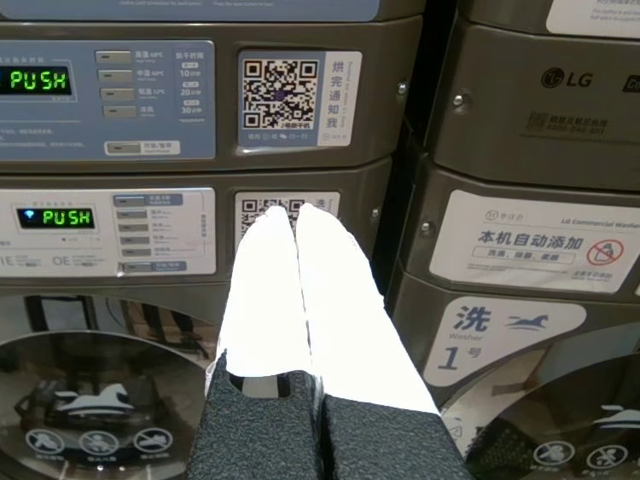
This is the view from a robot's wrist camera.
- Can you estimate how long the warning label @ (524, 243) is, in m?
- 0.20 meters
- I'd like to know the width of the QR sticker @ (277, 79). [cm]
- 6 centimeters
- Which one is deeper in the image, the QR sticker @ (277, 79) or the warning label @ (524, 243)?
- The warning label
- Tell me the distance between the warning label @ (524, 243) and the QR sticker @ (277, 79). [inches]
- 12 inches
